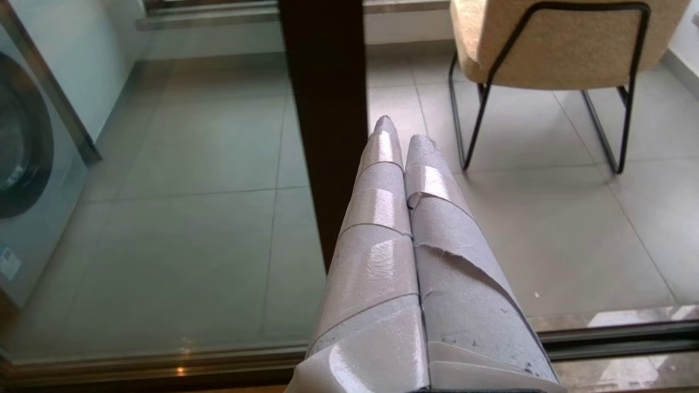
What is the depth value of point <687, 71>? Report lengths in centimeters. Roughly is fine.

193 cm

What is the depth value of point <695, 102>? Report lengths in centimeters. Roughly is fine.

185 cm

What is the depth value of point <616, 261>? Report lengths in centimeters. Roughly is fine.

136 cm

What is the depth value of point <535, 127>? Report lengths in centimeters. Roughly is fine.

178 cm

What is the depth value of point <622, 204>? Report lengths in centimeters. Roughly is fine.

150 cm

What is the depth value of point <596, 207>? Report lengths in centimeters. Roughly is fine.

150 cm

